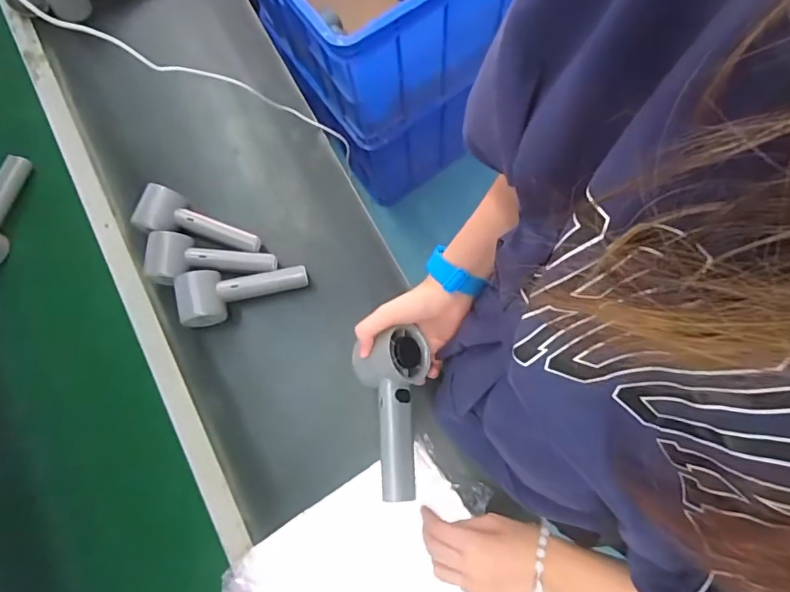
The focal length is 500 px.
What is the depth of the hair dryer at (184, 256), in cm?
63.9
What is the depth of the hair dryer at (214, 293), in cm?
62.7
